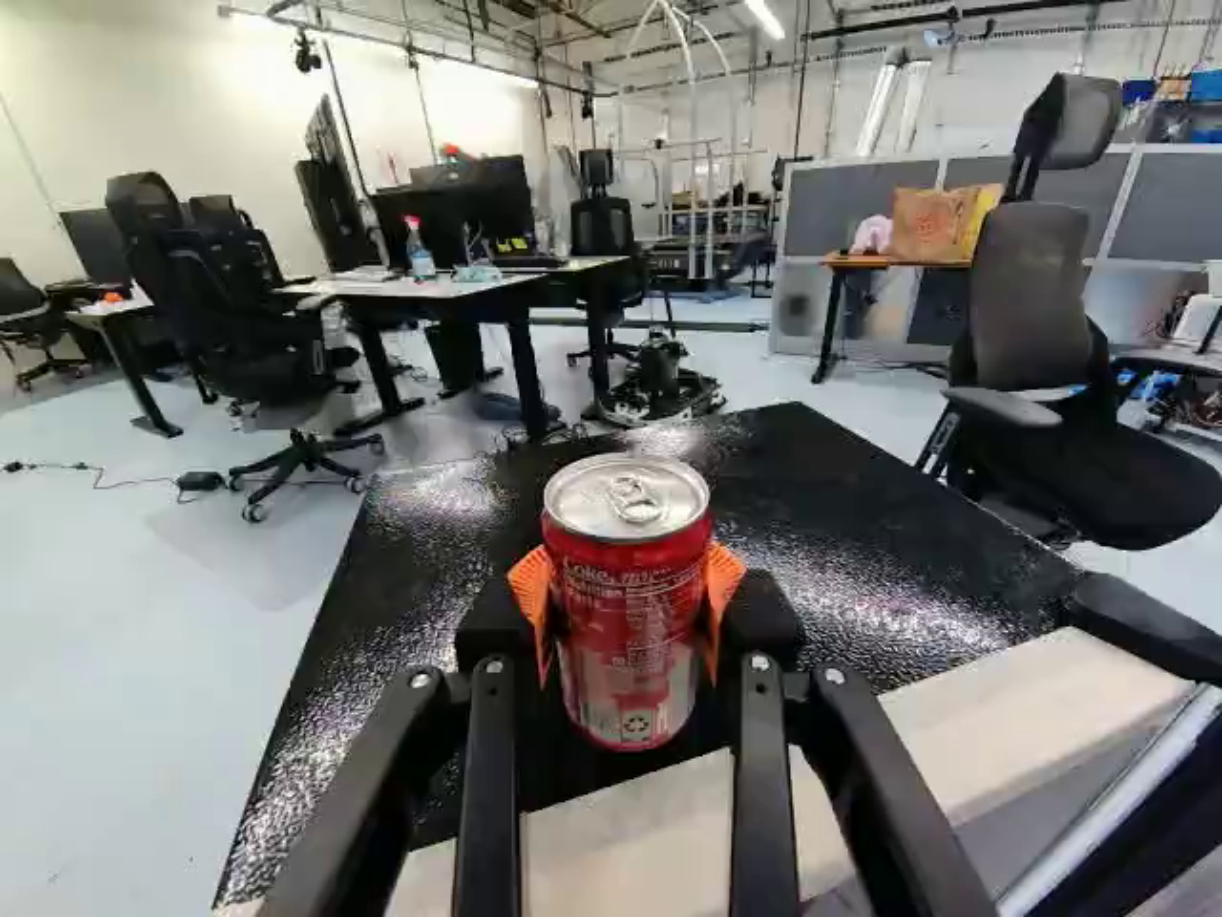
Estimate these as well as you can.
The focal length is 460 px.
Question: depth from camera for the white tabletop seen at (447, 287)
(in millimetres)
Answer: 1596

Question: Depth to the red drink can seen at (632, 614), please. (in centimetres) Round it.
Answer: 15

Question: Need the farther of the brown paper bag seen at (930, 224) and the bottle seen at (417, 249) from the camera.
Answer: brown paper bag

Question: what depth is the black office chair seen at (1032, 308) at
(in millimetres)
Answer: 1104

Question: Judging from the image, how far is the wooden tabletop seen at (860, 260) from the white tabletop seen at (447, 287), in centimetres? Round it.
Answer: 217

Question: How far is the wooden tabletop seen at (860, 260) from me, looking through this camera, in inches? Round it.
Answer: 98

